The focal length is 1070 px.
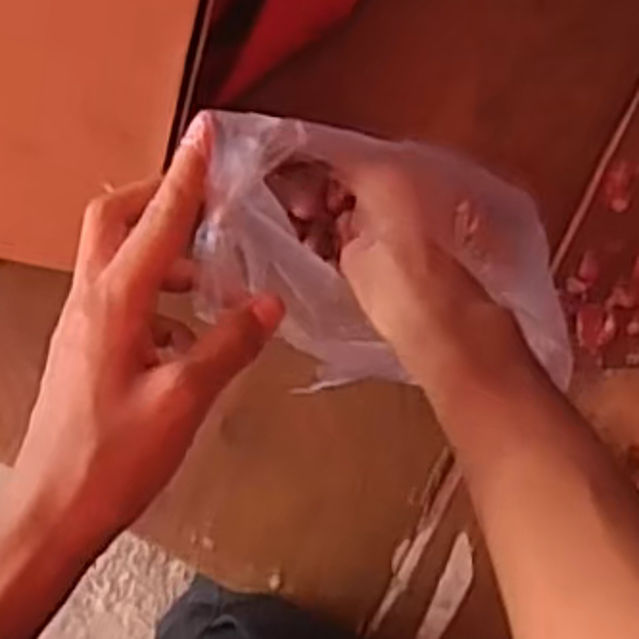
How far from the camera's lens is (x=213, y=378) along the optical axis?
0.383 m

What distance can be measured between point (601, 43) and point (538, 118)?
0.064 metres

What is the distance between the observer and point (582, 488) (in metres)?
0.357

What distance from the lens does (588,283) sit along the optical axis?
0.637m

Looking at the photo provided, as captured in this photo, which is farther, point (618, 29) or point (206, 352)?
point (618, 29)

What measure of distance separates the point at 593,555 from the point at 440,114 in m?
0.362

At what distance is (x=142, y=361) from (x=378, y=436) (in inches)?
10.26

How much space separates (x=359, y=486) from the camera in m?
0.622

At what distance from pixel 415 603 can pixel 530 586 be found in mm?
291

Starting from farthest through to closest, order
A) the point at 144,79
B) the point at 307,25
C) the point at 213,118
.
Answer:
the point at 307,25, the point at 144,79, the point at 213,118

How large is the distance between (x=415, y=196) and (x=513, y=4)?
0.206 m

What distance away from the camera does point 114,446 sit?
14.32 inches

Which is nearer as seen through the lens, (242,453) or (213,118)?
(213,118)

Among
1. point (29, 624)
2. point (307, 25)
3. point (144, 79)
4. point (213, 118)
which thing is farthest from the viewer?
point (307, 25)

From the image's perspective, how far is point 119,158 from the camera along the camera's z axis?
51.9cm

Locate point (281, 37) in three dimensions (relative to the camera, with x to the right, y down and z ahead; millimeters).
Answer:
(-22, -163, 604)

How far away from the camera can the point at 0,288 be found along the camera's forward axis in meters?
0.623

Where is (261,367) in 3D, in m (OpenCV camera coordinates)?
(-0.033, 0.027, 0.626)

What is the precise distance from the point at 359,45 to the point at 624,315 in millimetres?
227

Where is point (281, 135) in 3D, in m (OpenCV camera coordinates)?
(-0.016, -0.075, 0.426)

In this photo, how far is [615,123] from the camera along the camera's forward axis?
64.2 centimetres

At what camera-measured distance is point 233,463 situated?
2.061ft
